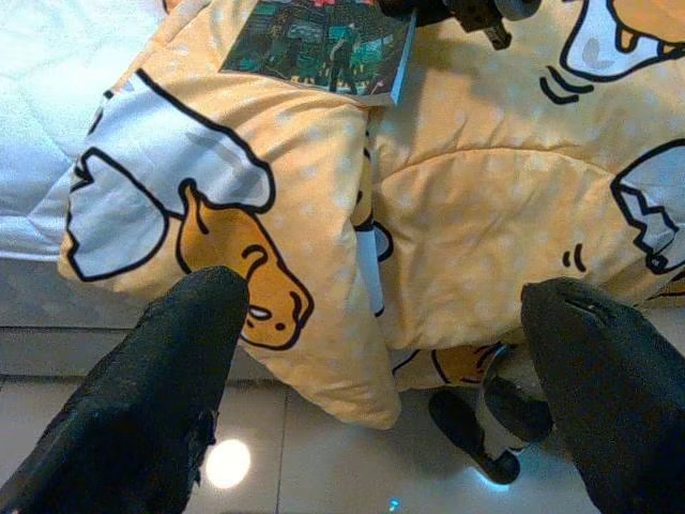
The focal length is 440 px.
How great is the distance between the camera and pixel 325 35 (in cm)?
33.5

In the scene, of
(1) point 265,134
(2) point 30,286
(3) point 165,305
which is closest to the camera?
(3) point 165,305

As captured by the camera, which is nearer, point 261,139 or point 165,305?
point 165,305

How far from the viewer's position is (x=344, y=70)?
1.042ft

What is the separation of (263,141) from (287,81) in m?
0.050

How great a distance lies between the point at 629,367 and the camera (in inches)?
2.65

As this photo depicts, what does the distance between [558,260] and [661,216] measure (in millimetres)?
90

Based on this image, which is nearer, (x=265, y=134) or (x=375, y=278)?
(x=265, y=134)

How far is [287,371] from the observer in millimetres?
396

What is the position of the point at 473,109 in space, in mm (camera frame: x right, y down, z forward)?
(100, -119, 342)

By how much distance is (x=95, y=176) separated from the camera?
0.333 metres

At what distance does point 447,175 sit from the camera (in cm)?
34.8

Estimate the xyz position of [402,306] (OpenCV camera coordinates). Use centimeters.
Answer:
(5.2, 4.3, 39.9)

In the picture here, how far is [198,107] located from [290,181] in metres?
0.089

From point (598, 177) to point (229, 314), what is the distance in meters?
0.361

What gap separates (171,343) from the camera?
2.72 inches

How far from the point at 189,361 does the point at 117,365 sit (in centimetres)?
1.1

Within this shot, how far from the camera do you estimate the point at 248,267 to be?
1.149ft

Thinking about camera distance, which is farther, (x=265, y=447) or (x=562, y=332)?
(x=265, y=447)

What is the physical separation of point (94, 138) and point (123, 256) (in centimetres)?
9.5

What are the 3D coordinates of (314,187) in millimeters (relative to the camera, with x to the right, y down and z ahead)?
(-22, -49, 295)

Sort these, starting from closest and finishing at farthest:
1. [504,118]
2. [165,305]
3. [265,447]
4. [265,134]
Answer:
[165,305]
[265,134]
[504,118]
[265,447]

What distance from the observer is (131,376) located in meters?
0.062
